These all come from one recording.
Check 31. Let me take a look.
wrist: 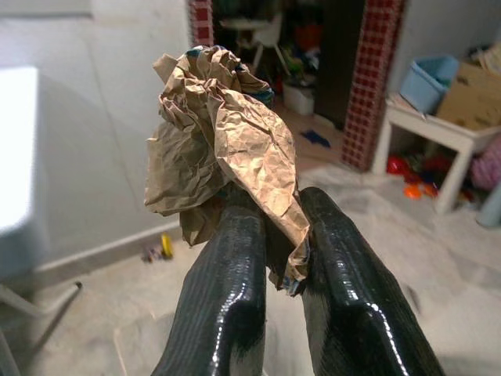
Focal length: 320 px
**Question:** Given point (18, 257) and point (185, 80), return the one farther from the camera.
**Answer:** point (18, 257)

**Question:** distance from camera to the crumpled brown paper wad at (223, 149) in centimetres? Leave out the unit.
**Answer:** 8.9

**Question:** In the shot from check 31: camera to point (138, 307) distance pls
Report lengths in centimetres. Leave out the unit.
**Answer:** 108.0

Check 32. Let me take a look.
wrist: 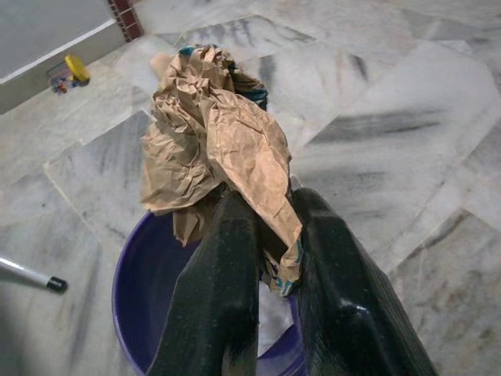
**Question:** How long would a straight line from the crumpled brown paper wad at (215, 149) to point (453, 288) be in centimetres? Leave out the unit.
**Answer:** 77.3

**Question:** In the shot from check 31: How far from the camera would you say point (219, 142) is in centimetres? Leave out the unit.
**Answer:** 9.1

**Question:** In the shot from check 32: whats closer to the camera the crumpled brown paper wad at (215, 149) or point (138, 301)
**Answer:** crumpled brown paper wad at (215, 149)

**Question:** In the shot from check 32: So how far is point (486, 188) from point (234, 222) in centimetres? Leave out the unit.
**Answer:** 94.0

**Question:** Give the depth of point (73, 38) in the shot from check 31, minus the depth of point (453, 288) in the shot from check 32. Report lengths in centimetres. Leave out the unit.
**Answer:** 20.2

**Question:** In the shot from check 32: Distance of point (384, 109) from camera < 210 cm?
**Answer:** yes

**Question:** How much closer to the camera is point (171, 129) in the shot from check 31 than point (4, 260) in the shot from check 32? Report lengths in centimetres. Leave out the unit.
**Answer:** 59.3

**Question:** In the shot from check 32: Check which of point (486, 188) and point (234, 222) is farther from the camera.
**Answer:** point (486, 188)

